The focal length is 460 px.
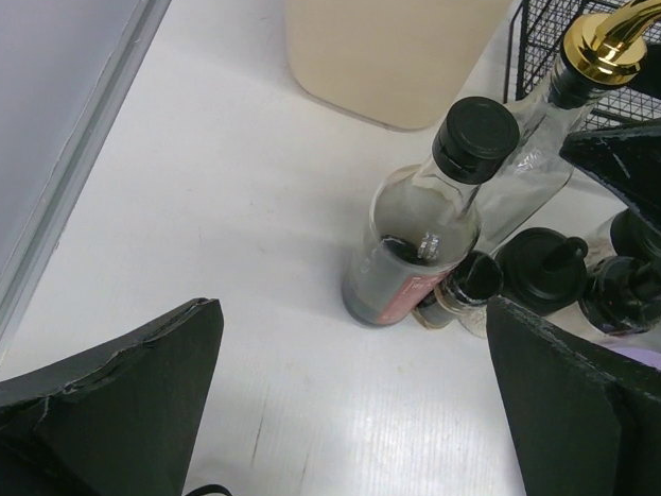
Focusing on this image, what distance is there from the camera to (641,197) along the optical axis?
6.97 inches

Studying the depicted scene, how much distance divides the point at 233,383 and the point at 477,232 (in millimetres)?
232

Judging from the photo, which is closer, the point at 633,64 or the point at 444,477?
the point at 633,64

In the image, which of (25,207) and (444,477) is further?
(25,207)

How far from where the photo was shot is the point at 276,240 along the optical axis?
0.42 metres

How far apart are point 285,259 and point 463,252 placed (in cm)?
19.9

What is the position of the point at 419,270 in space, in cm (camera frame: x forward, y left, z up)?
(25.7, -5.0, -1.3)

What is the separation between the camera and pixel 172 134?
455mm

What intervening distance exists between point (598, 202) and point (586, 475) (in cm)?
46.1

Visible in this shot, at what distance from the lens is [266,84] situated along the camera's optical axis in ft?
1.60

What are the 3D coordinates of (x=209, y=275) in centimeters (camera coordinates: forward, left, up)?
(40.6, 10.4, -2.4)

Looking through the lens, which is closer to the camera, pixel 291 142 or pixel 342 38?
pixel 342 38

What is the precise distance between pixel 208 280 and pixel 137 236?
0.247ft

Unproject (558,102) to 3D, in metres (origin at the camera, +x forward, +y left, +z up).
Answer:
(0.205, -0.105, 0.067)

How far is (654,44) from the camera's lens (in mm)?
226

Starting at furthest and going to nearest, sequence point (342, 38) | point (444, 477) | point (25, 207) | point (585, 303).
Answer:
point (25, 207) → point (342, 38) → point (444, 477) → point (585, 303)

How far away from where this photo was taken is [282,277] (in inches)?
16.14

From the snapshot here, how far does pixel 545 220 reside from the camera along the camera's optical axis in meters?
0.45

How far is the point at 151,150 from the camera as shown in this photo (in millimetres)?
447

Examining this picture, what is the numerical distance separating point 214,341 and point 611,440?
0.363ft

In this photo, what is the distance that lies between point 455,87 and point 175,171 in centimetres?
27.2

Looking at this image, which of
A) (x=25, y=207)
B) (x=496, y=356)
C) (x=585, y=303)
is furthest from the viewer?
(x=25, y=207)

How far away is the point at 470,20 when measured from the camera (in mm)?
340
